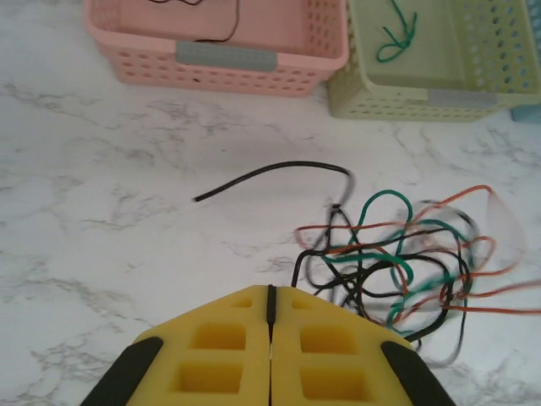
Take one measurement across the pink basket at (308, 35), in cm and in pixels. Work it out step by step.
True span ≈ 20.2 cm
Edge pixels: (99, 48), (347, 48)
Span in pixels = 347 − 99 = 248 px
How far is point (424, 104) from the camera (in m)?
0.309
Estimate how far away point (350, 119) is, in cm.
36.7
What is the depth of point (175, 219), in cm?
30.5
